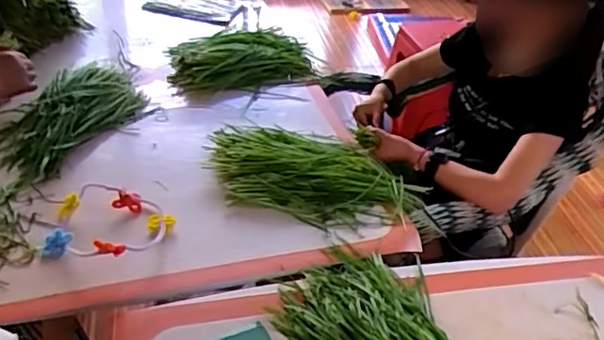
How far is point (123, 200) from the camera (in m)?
0.851
